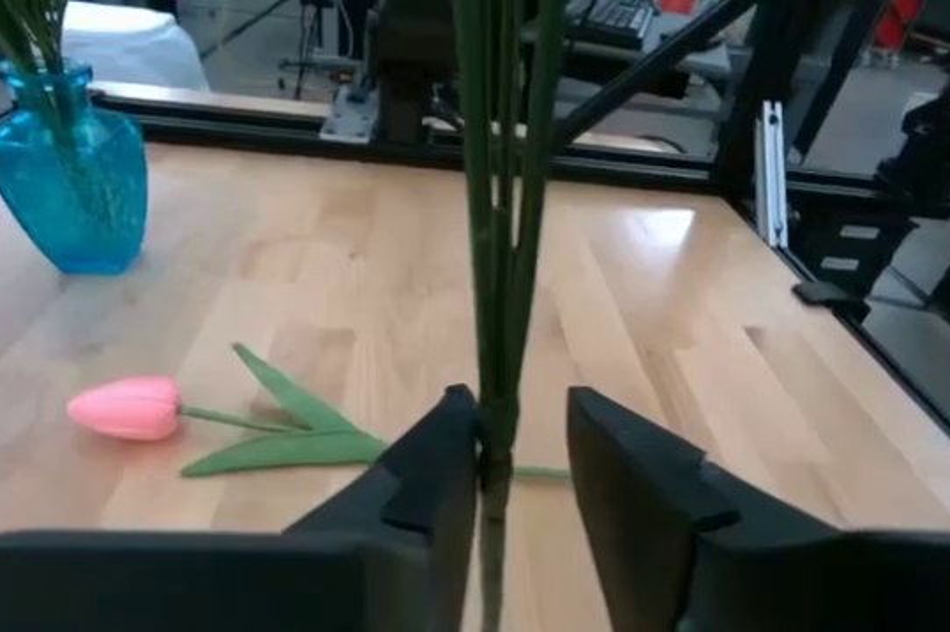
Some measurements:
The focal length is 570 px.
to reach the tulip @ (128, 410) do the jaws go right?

No

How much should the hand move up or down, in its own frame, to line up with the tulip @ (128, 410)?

2.9 inches down

